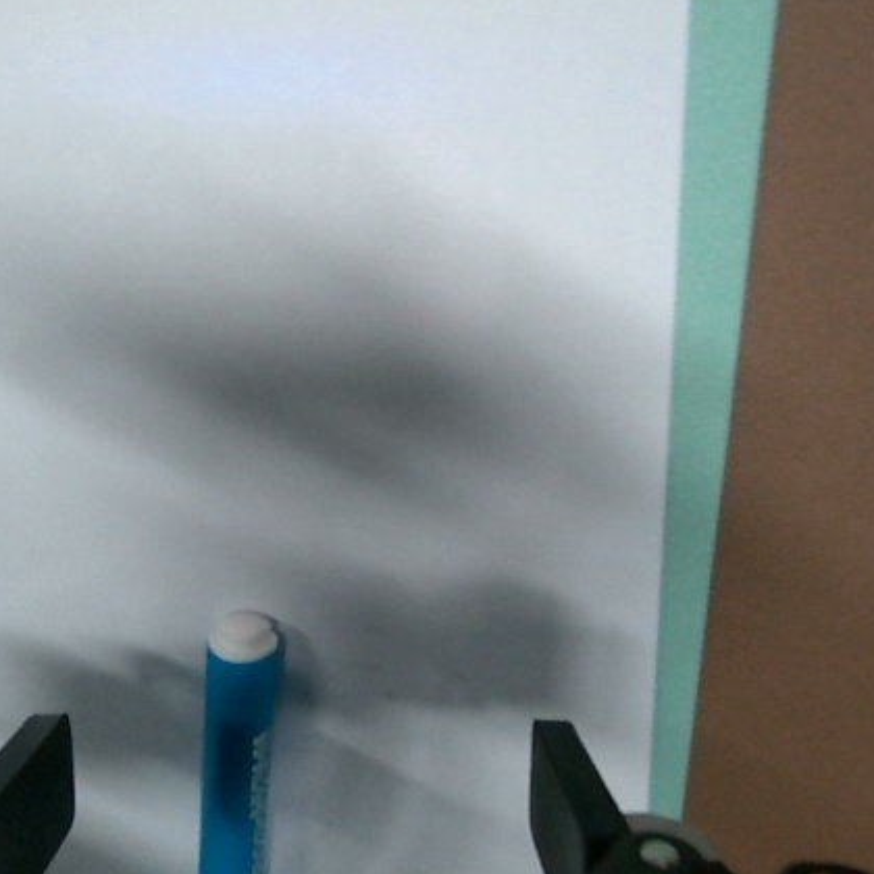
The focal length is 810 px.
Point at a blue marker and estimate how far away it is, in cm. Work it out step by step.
Pixel: (240, 777)
Opposite edges: (202, 776), (268, 781)
Apparent span = √((268 - 202)² + (781 - 776)²) = 66 px
Physical span ≈ 1.5 cm
Distance = focal length · physical span / apparent span = 810 · 1.5 / 66 = 18.4 cm
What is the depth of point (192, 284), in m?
0.165
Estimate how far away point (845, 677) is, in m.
0.185
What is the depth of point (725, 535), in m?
0.177
